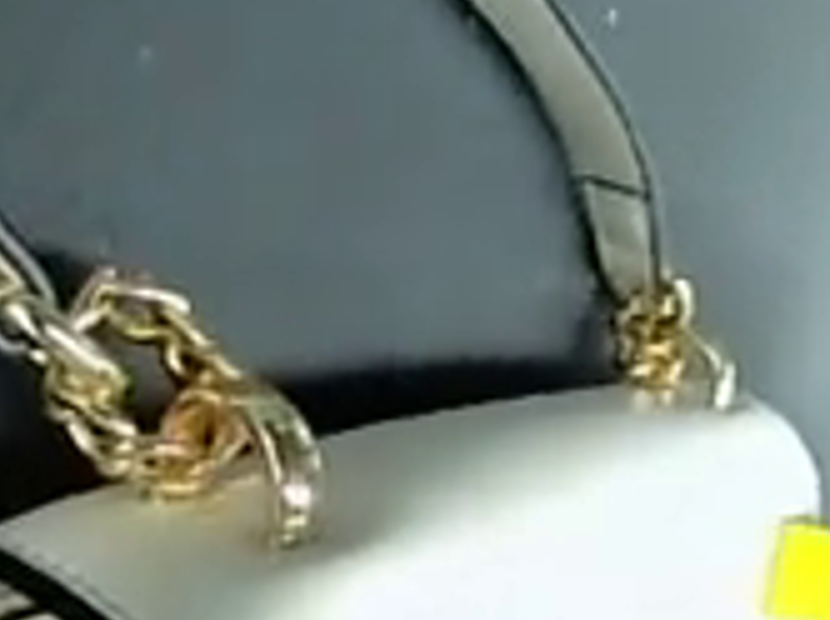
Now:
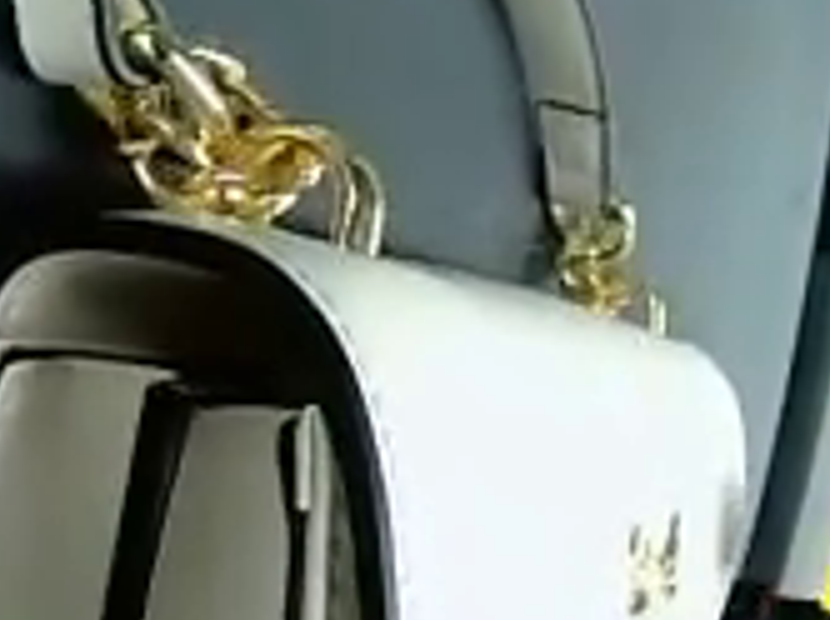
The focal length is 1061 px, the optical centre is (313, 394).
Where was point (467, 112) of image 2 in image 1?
[519, 172]
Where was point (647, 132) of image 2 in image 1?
[738, 161]
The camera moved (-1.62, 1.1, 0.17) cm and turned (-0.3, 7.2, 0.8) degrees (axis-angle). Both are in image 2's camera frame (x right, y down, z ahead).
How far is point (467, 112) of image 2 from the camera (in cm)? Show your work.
Match in image 1: (519, 172)
Lens distortion: too large to triangulate
Estimated depth ≈ 20.4 cm
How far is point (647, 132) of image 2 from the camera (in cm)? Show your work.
Match in image 1: (738, 161)
Lens distortion: too large to triangulate
Estimated depth ≈ 30.3 cm
